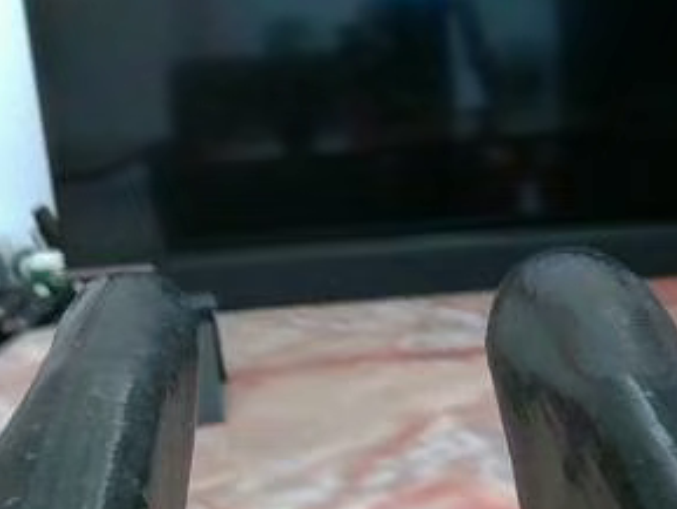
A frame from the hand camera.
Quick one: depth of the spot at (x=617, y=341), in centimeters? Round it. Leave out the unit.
8
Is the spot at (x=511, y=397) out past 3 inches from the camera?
yes
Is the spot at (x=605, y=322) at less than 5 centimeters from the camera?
no
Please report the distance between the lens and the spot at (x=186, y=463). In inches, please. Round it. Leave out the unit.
3
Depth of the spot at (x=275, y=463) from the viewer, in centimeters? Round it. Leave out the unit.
54
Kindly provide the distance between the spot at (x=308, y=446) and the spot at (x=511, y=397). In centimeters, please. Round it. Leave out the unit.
48
